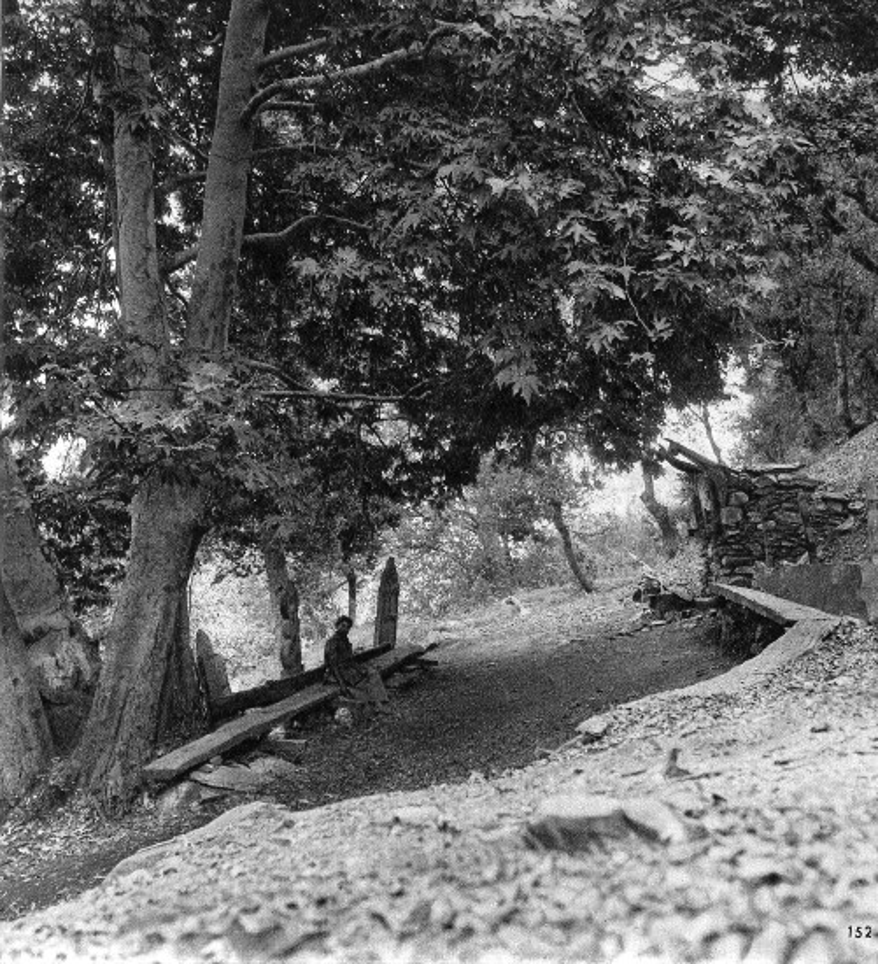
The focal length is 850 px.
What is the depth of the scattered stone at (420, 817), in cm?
367.8
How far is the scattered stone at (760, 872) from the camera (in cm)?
251.1
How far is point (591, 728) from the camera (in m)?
6.41
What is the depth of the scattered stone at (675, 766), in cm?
397.6
